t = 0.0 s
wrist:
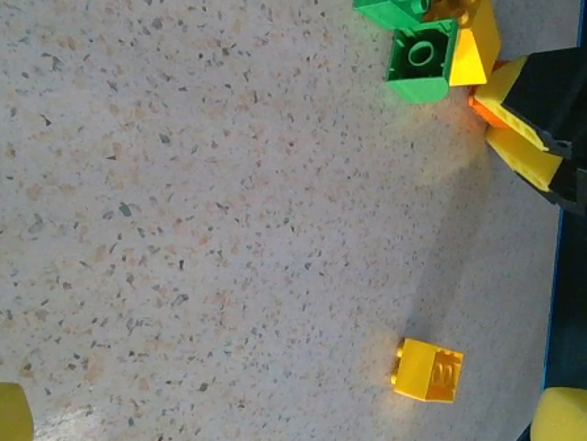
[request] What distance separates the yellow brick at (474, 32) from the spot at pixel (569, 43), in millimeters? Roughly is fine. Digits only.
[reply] 370
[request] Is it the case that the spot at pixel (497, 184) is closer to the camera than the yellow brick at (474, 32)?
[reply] nope
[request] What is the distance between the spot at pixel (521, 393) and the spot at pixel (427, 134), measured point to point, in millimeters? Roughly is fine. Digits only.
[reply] 377
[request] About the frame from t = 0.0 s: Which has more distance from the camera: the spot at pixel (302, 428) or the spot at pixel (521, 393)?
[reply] spot at pixel (521, 393)
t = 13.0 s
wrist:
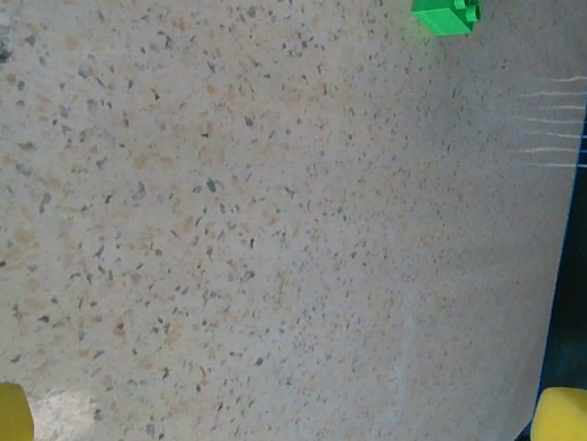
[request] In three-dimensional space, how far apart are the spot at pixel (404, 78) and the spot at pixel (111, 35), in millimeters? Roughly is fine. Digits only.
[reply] 162
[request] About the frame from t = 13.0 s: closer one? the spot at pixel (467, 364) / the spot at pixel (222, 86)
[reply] spot at pixel (222, 86)
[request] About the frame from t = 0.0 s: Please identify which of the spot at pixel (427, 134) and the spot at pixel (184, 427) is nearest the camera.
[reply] spot at pixel (184, 427)
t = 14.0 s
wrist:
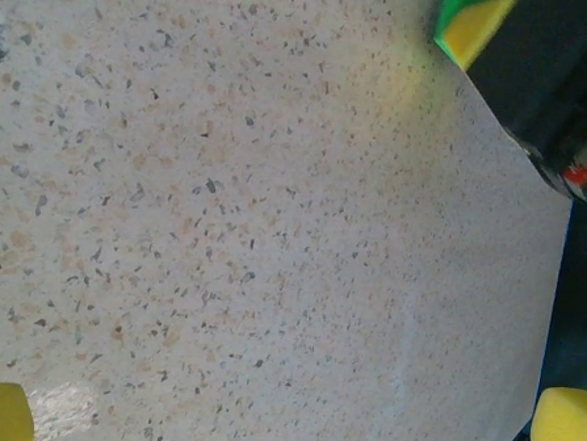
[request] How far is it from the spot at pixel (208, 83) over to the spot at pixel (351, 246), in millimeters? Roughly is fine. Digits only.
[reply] 109
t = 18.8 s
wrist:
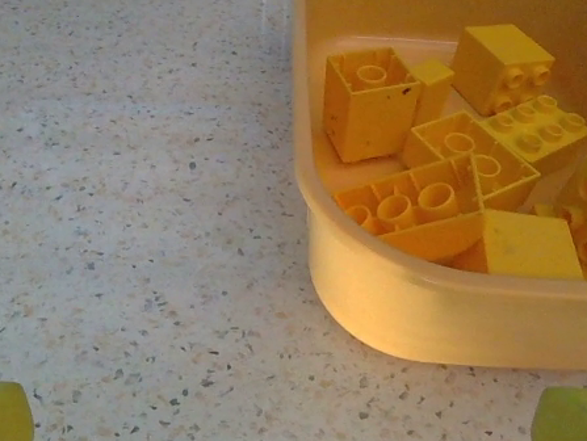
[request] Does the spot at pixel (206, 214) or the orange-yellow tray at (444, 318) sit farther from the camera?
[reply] spot at pixel (206, 214)
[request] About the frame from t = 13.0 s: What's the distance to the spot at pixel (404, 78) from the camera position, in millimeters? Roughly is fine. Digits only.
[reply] 253
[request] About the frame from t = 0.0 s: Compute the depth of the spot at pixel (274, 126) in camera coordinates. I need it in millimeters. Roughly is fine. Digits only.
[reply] 202
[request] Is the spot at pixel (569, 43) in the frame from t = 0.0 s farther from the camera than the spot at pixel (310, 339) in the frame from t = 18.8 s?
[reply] yep
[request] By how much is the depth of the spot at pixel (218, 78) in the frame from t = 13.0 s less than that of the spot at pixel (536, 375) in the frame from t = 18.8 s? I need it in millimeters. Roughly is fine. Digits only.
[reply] 24
